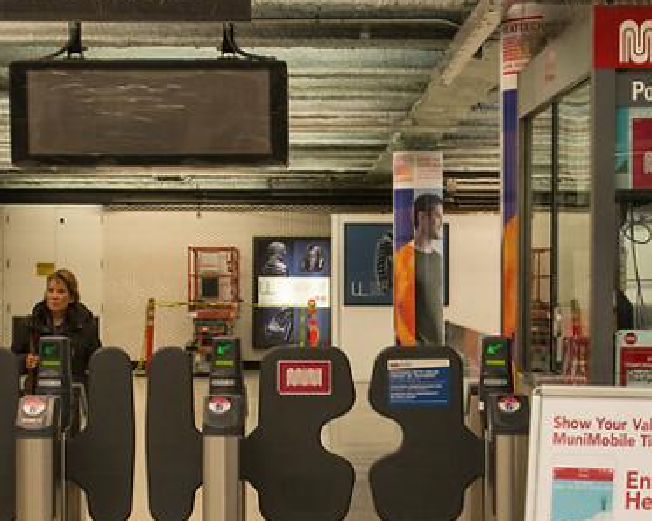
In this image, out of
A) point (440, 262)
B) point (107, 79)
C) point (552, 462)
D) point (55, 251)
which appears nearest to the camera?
point (552, 462)

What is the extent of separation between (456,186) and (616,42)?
56.7ft

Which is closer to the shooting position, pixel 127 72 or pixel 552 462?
pixel 552 462

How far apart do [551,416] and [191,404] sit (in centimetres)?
182

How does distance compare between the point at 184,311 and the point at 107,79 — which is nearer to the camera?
the point at 107,79

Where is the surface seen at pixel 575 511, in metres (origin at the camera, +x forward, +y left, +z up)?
(4.48, -0.74, -0.74)

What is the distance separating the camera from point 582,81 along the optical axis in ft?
16.5

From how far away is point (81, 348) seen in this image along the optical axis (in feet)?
24.8

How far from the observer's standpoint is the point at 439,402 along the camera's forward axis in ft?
19.5

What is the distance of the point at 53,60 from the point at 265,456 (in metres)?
1.73

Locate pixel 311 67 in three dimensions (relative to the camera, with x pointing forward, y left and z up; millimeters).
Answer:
(10528, 107, 1325)

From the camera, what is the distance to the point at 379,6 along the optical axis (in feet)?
26.5

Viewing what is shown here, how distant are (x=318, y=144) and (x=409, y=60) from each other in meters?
5.53

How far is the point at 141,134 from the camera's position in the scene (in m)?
5.35

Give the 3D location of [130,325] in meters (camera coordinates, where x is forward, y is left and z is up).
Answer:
(22.00, 2.86, -0.95)

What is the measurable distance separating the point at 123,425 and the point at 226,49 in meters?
1.52

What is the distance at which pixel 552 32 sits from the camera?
6853 millimetres

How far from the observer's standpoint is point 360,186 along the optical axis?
22.3 m

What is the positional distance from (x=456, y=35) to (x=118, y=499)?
3.93m

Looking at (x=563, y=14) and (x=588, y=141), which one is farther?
(x=563, y=14)

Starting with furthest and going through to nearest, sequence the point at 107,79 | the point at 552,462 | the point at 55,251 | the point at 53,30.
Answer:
the point at 55,251 > the point at 53,30 > the point at 107,79 > the point at 552,462

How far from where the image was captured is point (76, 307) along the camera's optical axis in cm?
773

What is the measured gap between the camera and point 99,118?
5.34m
